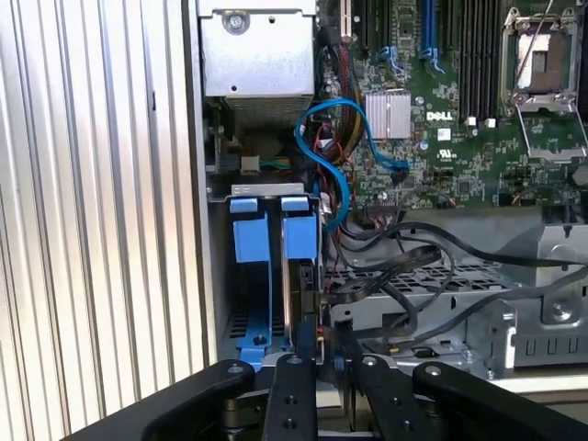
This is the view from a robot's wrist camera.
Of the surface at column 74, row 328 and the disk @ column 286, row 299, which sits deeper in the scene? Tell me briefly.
The surface at column 74, row 328 is farther.
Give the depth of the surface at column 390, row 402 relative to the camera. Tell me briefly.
It's about 8.3 cm away.
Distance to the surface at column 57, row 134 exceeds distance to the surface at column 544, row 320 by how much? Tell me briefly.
by 4.7 cm
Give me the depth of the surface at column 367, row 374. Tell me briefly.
About 9.7 cm from the camera.
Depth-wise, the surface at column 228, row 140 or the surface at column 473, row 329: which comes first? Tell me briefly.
The surface at column 228, row 140 sits closer.
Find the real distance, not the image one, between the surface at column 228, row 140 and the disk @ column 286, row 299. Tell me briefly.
Close to 11.4 cm.
